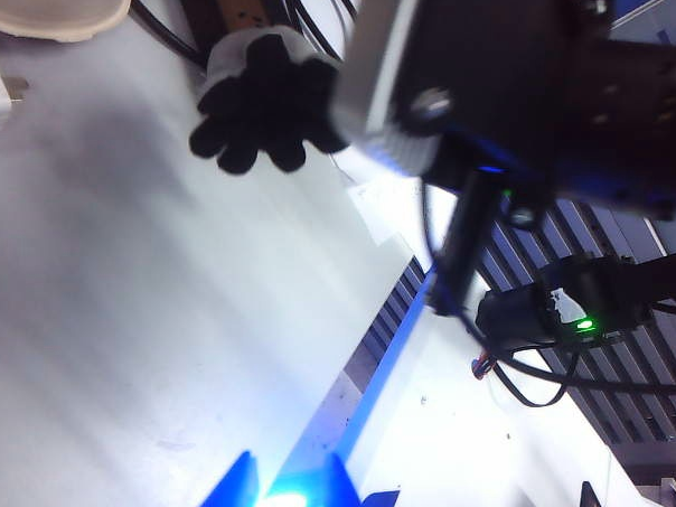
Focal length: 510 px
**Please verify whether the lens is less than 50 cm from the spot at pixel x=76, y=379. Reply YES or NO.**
YES

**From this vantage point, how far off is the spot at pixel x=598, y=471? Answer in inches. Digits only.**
24.3

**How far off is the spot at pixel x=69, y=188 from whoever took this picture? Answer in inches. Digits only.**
11.0

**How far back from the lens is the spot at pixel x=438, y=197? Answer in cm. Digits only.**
54.7

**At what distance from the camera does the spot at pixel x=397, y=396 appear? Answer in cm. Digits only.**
41.0

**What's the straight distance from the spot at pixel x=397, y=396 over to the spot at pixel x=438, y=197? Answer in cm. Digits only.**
23.1

